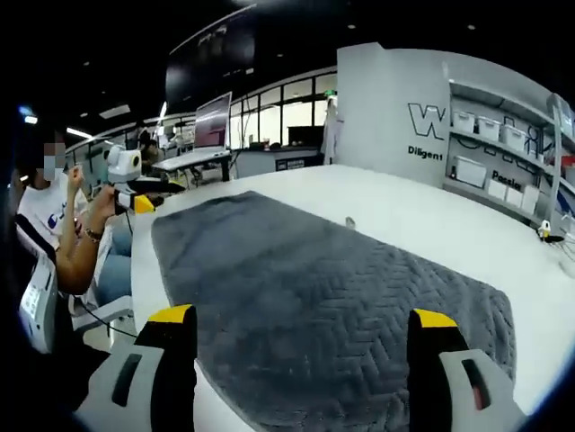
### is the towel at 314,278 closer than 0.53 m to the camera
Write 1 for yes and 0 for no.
1

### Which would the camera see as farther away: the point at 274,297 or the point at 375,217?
the point at 375,217

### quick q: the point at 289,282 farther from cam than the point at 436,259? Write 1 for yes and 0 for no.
0

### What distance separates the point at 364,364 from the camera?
0.126 m

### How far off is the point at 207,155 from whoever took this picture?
0.638 m

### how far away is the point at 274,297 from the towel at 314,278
0.059 m

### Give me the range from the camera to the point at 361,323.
0.170 m

